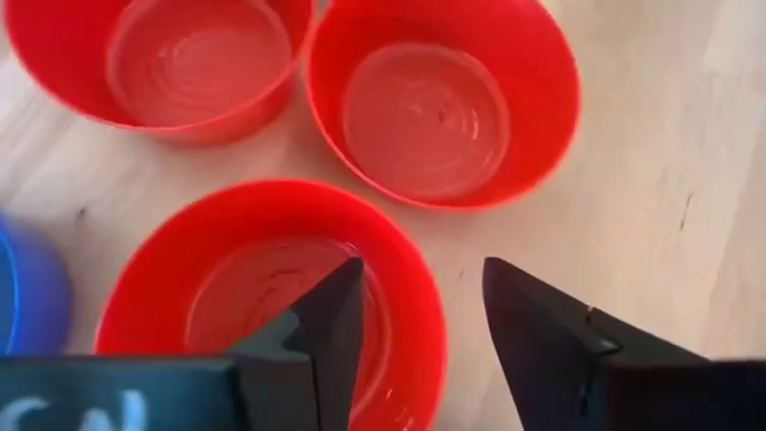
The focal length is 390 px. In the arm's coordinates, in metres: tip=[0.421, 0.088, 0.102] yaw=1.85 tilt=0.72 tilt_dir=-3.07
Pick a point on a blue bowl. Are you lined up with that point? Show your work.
Blue bowl: pixel (36, 293)
Going straight down, the gripper lands at: (371, 308)
Gap right in the image ≈ -0.138 m
Gap up in the image ≈ 0.001 m
Image right, in the arm's axes = (cos(yaw), sin(yaw)) = (cos(1.85), sin(1.85)) = (-0.276, 0.961)
Image up, in the arm's axes = (-sin(yaw), cos(yaw)) = (-0.961, -0.276)
Move = gap right × image right + gap up × image up = -0.138 × (-0.276, 0.961) + 0.001 × (-0.961, -0.276) = (0.037, -0.133) m
Target = tip + move = (0.421, 0.088) + (0.037, -0.133) = (0.458, -0.045) m
Distance to move = √(0.037² + (-0.133)²) = 0.138 m
Lined up (within 0.02 m)? 0.138 ≥ 0.02, so no
